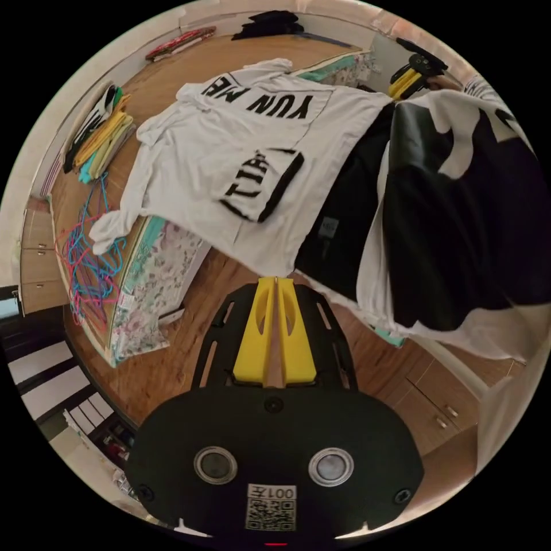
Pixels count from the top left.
Looking at this photo, what's the depth of the surface at 247,369? Use a full sentence.

From the viewpoint of this photo, the surface at 247,369 is 6.3 cm away.

Given the surface at 162,239 and the surface at 311,337, return the one closer to the camera. Use a full sentence.

Between the surface at 162,239 and the surface at 311,337, the lens is nearest to the surface at 311,337.

distance from camera to the surface at 195,291? Use a full sentence.

The depth of the surface at 195,291 is 86.4 cm.

Estimate how far the surface at 162,239 lies from the surface at 311,337 in the physical scene. Use a full sentence.

The actual distance between the surface at 311,337 and the surface at 162,239 is close to 45.7 cm.

